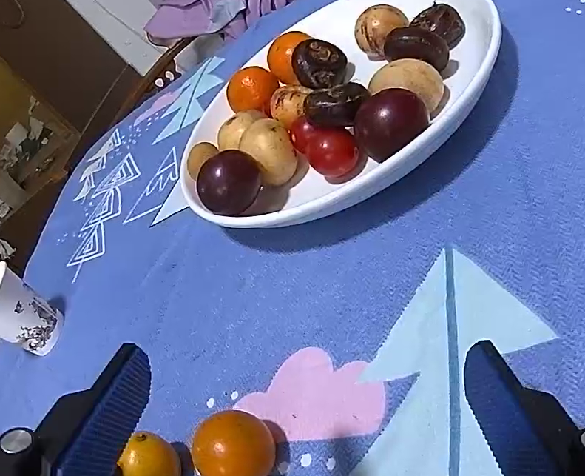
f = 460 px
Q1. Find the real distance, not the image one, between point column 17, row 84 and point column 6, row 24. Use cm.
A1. About 19.0 centimeters.

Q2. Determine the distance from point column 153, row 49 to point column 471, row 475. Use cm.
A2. About 156.7 centimeters.

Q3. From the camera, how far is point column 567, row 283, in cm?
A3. About 16.2 centimeters.

